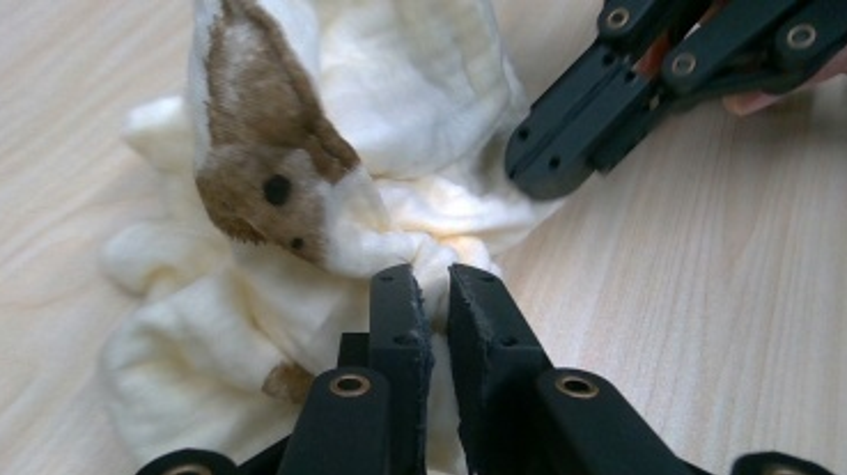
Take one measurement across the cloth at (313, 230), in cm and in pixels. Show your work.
Physical size ≈ 10.7 cm
Endpoints: (139, 224), (522, 238)
Size in the image = √((522 − 139)² + (238 − 224)²) = 383 px
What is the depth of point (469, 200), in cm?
12.2
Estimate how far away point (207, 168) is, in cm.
8.2
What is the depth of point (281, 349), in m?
0.10
